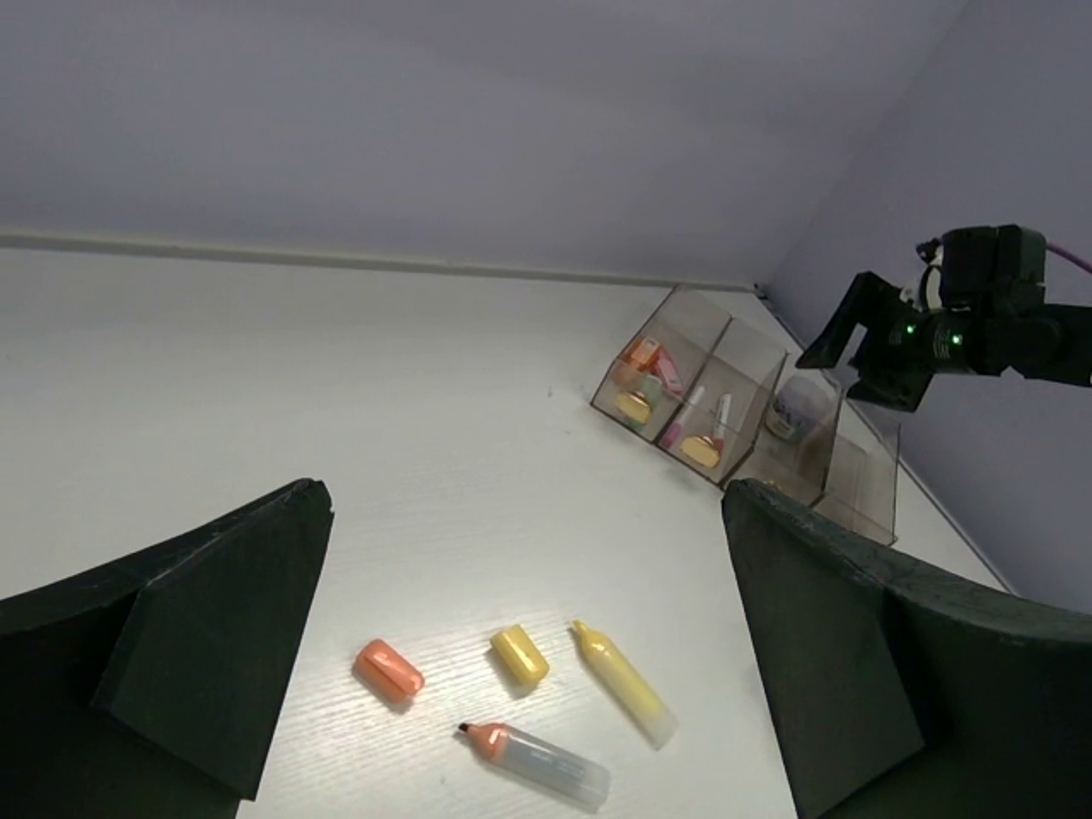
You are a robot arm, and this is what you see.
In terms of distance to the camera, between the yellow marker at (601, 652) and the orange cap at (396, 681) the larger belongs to the yellow marker.
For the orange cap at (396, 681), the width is 0.025 m.
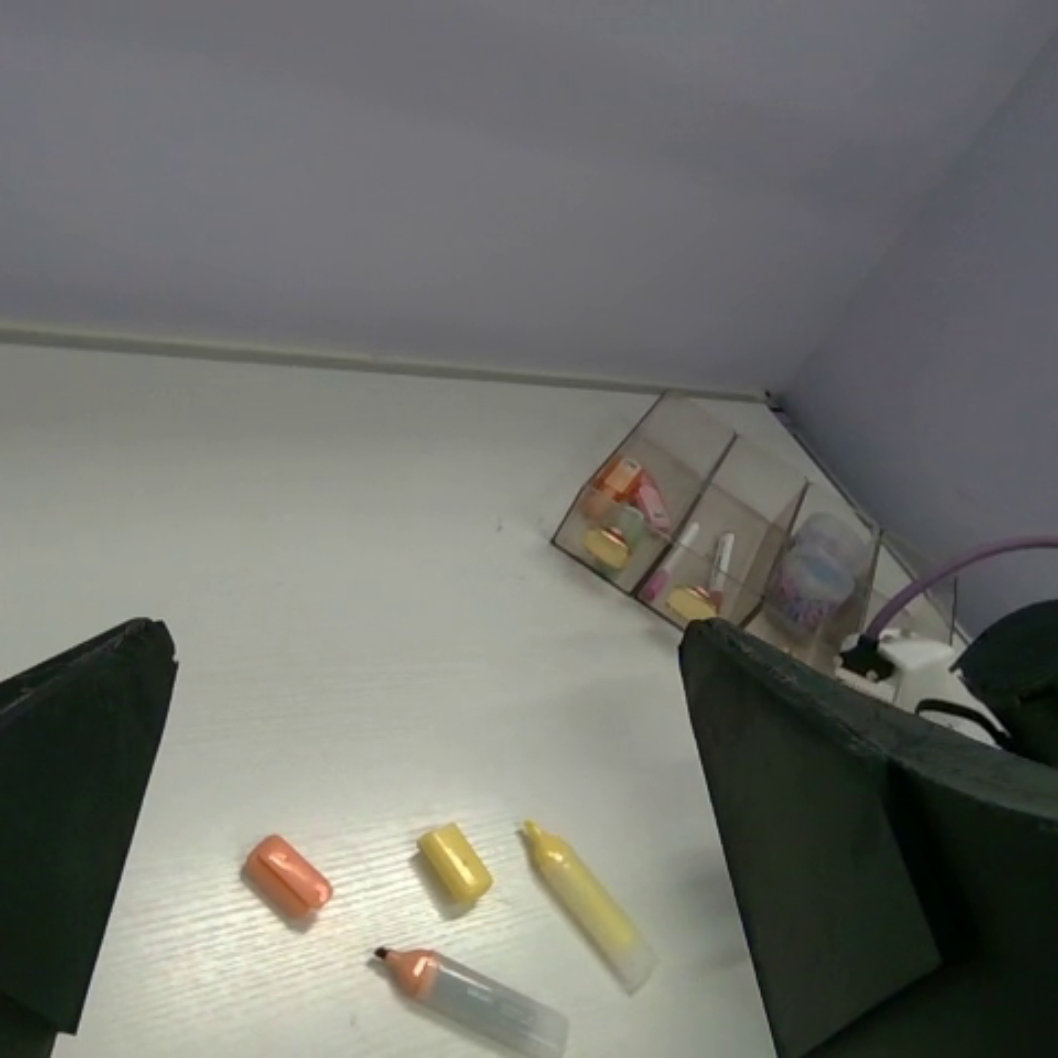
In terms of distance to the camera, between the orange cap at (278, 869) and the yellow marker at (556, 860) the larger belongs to the yellow marker.
